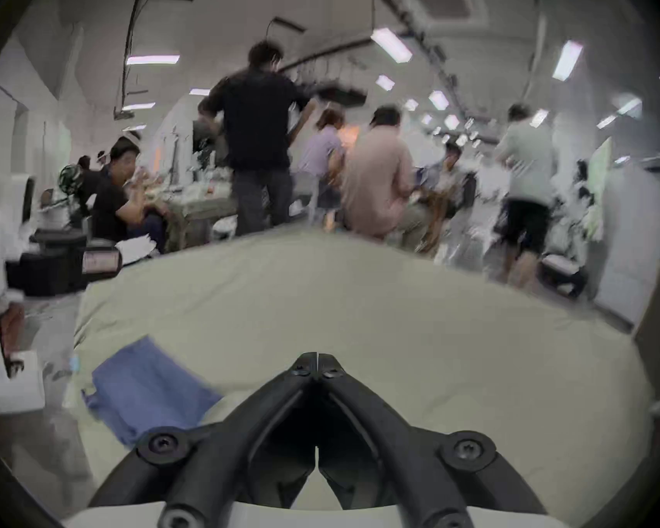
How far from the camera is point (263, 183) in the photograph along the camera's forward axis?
1.17m

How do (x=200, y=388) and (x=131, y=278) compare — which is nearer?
(x=200, y=388)

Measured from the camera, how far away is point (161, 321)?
0.40 m

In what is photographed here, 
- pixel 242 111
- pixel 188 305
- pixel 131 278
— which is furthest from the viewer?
pixel 242 111

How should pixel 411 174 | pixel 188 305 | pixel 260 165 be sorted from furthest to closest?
pixel 411 174 > pixel 260 165 > pixel 188 305

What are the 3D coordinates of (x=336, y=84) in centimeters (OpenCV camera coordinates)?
(24.5, -508.7, 491.9)

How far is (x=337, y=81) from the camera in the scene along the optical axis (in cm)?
486.5

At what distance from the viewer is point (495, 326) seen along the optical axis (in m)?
0.48

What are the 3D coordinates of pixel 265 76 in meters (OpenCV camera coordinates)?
(-0.316, -0.952, 0.818)

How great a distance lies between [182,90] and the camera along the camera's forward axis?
13.481 ft

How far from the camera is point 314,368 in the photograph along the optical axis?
92 millimetres

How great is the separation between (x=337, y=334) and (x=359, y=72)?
7.82m

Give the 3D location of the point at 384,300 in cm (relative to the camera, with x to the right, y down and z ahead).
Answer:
(14.9, 10.0, 58.8)

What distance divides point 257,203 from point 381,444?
4.158 ft

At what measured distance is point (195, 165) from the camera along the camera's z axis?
468.7 cm

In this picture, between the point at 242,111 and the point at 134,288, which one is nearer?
the point at 134,288

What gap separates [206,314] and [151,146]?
6.86 meters

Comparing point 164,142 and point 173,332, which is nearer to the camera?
point 173,332

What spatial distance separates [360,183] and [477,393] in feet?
4.14

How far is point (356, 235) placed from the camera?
4.961ft

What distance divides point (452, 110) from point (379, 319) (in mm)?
8045

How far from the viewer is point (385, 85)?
5394 mm

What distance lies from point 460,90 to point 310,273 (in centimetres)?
819.7
